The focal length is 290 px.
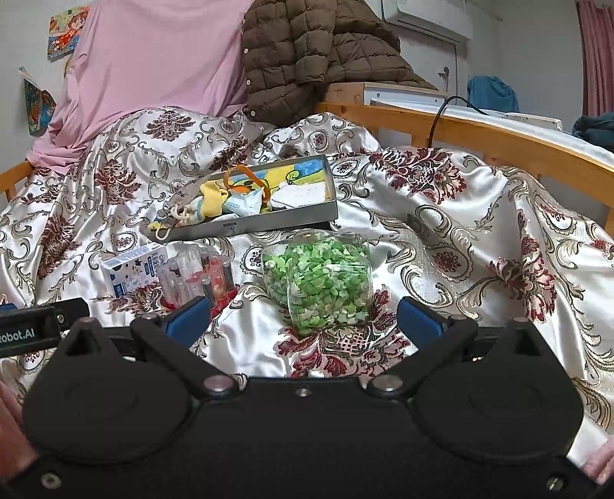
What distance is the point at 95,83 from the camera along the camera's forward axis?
811 mm

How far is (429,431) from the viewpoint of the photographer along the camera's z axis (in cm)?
4.3

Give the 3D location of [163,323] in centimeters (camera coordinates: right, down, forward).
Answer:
(-5.6, 2.8, 9.4)

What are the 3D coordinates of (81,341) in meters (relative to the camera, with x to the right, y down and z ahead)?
(-0.077, 0.031, 0.068)

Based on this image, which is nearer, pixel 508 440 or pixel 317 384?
pixel 508 440

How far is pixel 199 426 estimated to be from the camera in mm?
44

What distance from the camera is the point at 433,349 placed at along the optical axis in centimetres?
7.2

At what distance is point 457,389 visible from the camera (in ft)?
0.171

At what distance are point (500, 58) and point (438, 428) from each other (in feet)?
10.366

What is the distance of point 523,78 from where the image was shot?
175.3 centimetres

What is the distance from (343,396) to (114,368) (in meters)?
0.055

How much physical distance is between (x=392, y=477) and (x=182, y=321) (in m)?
0.098

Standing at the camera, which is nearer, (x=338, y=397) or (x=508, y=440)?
(x=508, y=440)

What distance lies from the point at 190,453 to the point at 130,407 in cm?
1.8

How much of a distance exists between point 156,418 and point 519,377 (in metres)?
0.081

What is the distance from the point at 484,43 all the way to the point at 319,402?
3.003 m

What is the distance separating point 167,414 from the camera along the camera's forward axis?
0.146ft

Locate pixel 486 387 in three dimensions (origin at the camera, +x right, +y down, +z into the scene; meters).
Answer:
(0.039, 0.032, 0.051)

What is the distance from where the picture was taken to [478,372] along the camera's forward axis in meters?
0.057

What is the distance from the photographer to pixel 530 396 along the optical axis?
0.146ft
